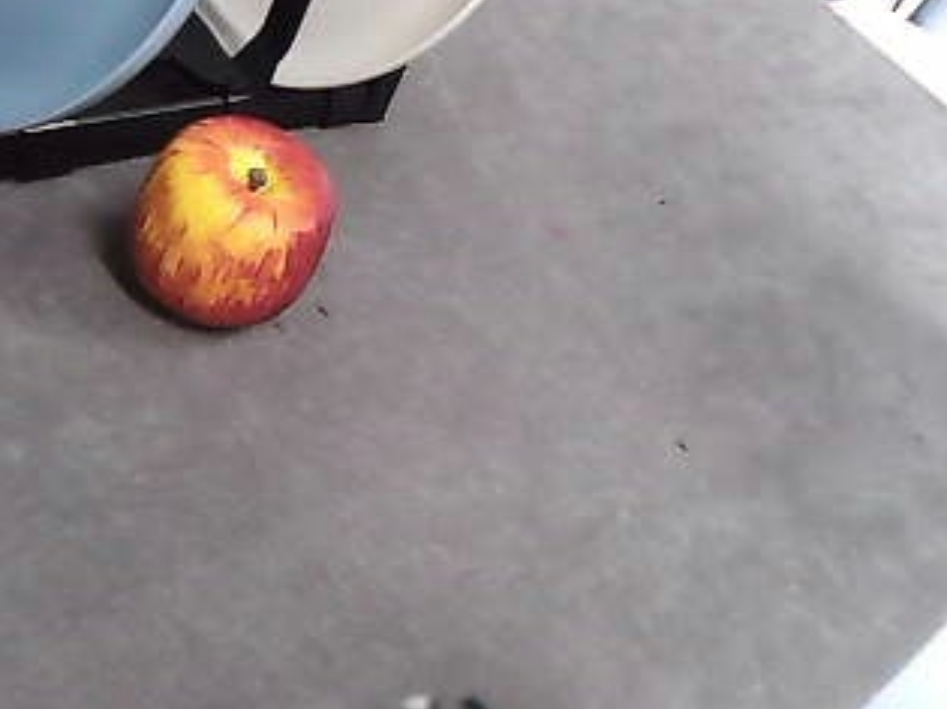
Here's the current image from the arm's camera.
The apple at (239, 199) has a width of 6.6 cm.
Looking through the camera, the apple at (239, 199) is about 47.2 cm away.
